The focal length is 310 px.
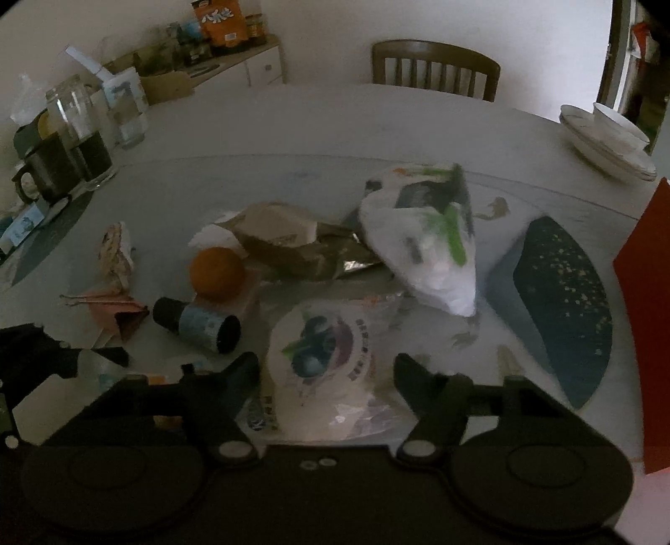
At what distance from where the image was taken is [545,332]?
179 millimetres

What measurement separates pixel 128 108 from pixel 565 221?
69.1cm

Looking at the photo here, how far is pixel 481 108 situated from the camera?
1.419ft

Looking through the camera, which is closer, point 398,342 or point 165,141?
point 398,342

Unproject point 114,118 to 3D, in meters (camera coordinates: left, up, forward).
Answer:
(0.392, 0.307, 0.410)

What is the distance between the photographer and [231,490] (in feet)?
0.144

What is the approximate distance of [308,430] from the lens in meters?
0.115

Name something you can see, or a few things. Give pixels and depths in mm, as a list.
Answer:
- yogurt cup (322, 361): 125 mm

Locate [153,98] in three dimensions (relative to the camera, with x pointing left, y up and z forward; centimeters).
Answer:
(43.9, 47.2, 59.0)

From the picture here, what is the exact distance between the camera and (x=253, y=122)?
1.365 ft

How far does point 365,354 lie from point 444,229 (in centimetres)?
8.3

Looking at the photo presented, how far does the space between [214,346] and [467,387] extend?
0.457 ft

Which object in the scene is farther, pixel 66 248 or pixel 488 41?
pixel 488 41

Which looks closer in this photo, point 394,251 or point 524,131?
point 394,251

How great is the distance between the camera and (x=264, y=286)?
0.717 ft

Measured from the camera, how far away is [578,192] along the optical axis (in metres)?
0.281

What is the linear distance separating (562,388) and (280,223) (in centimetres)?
21.0

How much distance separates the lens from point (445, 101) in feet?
1.456
